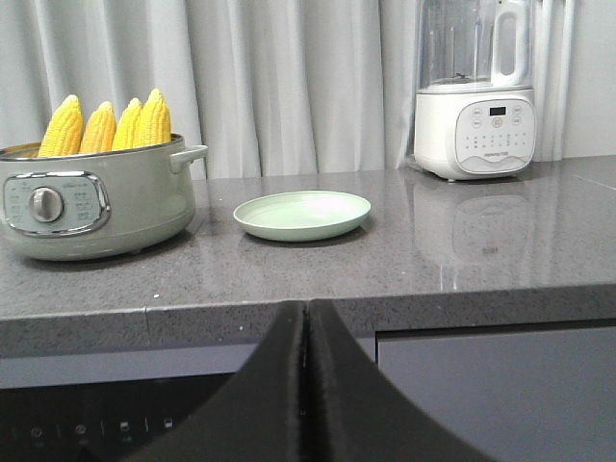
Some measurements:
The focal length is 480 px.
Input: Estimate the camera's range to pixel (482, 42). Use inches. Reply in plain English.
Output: The depth is 35.4 inches.
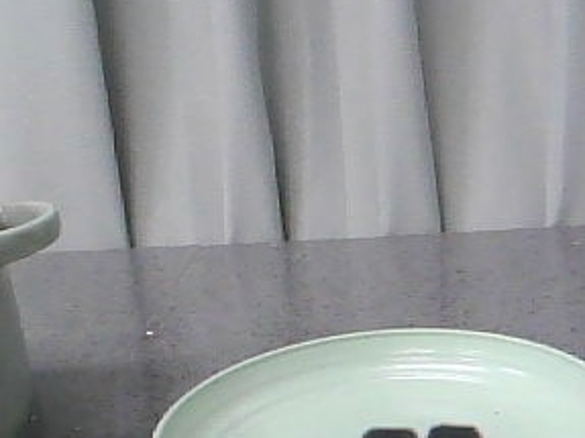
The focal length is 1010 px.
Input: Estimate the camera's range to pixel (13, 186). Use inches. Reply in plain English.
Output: The depth is 33.1 inches.
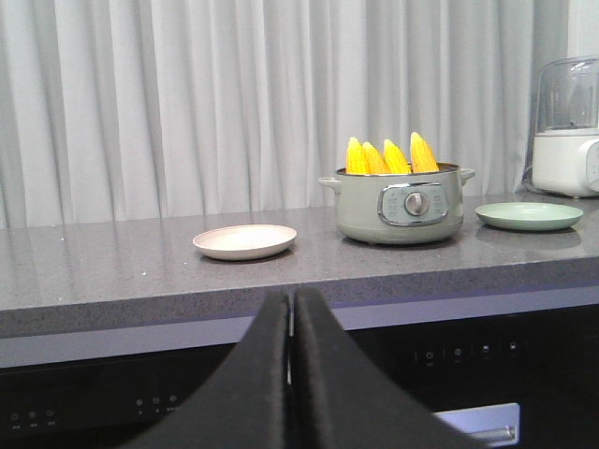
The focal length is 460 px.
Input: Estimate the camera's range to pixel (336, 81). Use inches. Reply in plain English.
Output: The depth is 50.3 inches.
